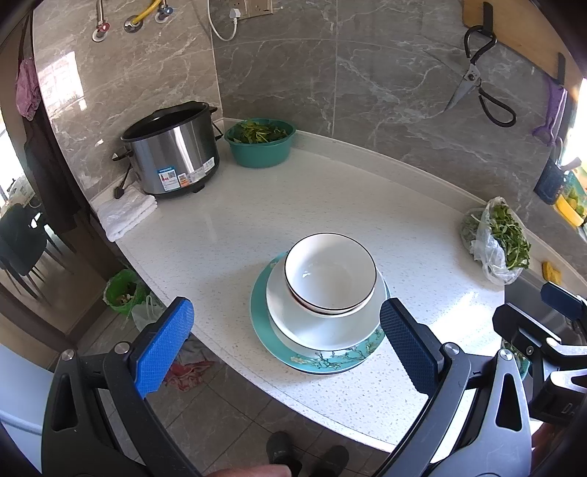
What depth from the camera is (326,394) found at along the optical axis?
246mm

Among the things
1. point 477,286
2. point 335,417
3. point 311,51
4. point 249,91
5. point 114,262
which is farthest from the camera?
point 114,262

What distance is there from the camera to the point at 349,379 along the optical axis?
0.258m

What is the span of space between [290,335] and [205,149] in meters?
0.459

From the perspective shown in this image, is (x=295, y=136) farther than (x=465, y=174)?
Yes

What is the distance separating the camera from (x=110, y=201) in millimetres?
504

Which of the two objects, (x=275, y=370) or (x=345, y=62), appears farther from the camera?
(x=345, y=62)

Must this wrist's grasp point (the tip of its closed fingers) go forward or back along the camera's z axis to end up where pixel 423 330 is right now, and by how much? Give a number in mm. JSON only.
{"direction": "back", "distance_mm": 57}

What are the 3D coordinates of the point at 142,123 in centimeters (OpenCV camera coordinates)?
(-40.7, -32.0, 48.8)

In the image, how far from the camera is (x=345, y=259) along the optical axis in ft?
0.960

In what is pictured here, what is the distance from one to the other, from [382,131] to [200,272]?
1.736 ft

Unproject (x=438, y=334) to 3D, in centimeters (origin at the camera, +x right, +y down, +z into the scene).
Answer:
(24.8, 16.1, 28.3)

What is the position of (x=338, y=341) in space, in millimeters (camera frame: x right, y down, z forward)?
(59, 120, 232)

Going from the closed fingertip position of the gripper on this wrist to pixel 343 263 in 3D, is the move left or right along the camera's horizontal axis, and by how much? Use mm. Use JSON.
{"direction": "right", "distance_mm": 76}

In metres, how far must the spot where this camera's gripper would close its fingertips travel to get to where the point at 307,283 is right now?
0.153

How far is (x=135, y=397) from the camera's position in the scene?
42 mm

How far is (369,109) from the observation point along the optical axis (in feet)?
1.557

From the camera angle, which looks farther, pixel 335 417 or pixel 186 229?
pixel 186 229

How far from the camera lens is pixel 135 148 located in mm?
402

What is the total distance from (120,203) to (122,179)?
0.323ft

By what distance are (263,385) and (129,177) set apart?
64.9 cm

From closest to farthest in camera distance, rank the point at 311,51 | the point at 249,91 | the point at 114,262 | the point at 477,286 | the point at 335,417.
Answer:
the point at 335,417, the point at 477,286, the point at 311,51, the point at 249,91, the point at 114,262

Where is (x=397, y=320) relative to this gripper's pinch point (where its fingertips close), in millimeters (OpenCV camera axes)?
(50, 3, -43)

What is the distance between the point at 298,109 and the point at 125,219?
0.559 m

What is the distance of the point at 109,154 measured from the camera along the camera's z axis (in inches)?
18.69

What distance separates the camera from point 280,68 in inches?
20.39

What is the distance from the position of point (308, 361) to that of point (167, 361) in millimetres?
221
